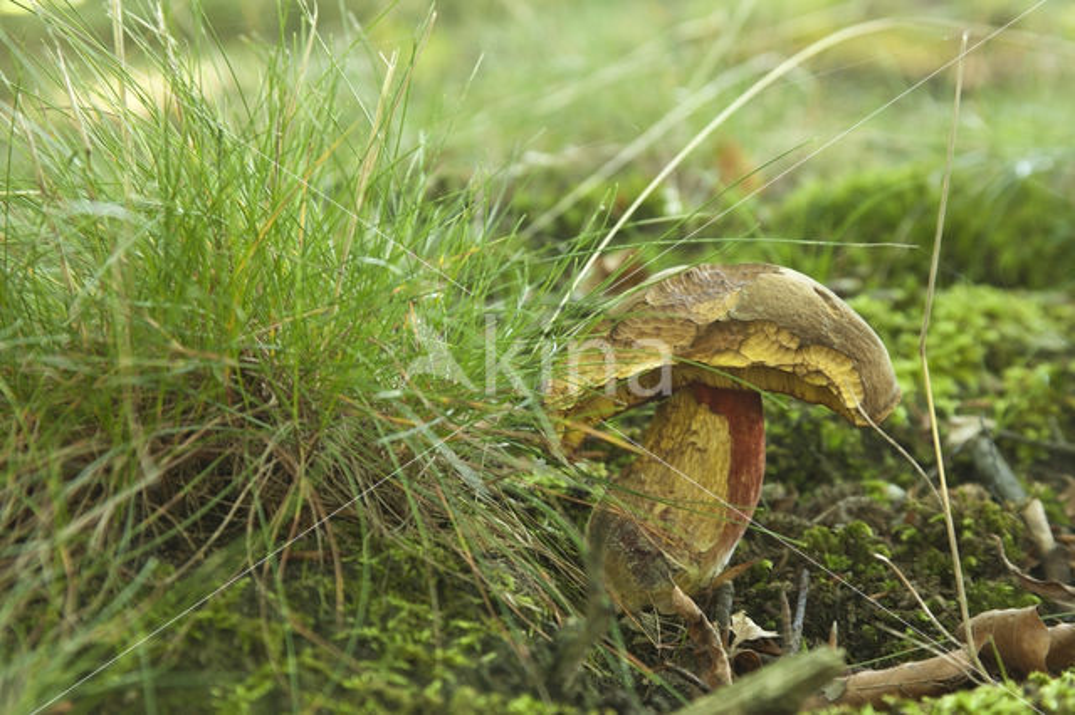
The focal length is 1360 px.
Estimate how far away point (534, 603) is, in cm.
30.7
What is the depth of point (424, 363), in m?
0.315
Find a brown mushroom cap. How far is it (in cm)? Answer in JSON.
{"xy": [731, 344], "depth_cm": 31.9}
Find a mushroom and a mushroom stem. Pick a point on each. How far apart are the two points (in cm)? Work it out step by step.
Mushroom: pixel (707, 418), depth ≈ 34.7 cm
Mushroom stem: pixel (684, 495), depth ≈ 34.3 cm
Difference across the image ≈ 2.0 cm
Depth difference = 34.7 − 34.3 = 0.4 cm
Total distance = √(difference across the image² + depth difference²) = √(2.0² + 0.4²) = 2.0 cm
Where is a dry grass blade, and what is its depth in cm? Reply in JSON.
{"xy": [924, 365], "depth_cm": 33.9}
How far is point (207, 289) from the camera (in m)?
0.298
